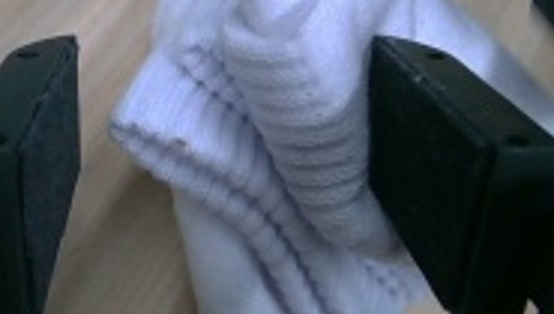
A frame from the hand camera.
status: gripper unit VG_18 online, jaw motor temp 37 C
Distance from camera to the point seen at 294,136: does it exceed 160 mm? True or false? false
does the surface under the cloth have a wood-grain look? Yes, it looks like light brown wood grain.
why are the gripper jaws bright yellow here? They aren't, they're black.
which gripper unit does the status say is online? VG_18
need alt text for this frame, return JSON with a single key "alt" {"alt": "Pale ribbed knit fabric bunched up between two dark gripper jaws, above a wood-grain surface"}
